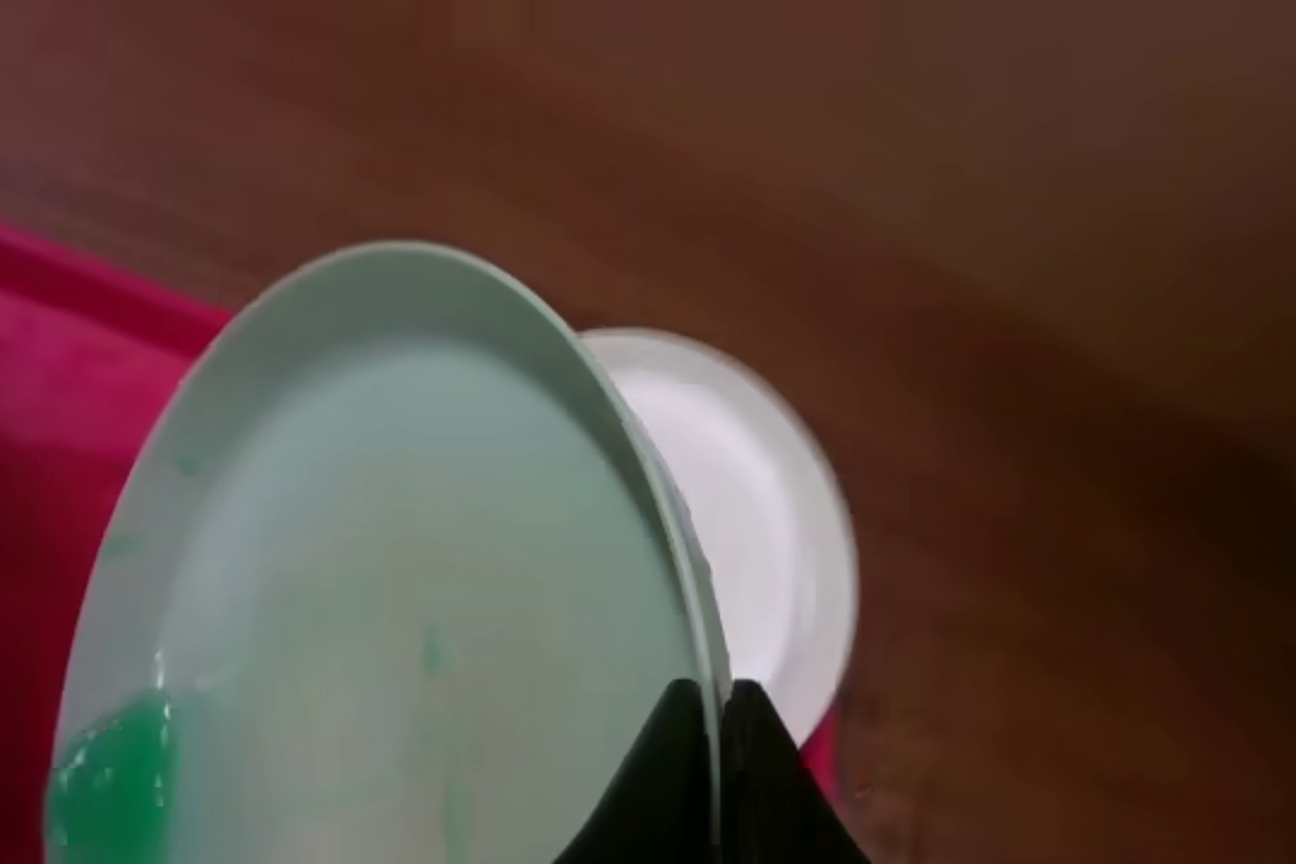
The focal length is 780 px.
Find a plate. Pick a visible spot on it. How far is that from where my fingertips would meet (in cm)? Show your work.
Where the fingertips would meet: at (711, 715), depth ≈ 9.5 cm
Plate: at (750, 469), depth ≈ 34.8 cm
Forward = object depth - fingertip depth = 34.8 - 9.5 = 25.3 cm
Right of the fingertips ≈ 1.7 cm
Down from the fingertips ≈ -1.7 cm
Straight-line distance = √(forward² + right² + down²) = √(25.3² + 1.7² + (-1.7)²) = 25.4 cm
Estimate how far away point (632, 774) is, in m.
0.068
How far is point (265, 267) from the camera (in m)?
0.302
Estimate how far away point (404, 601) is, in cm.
13.7
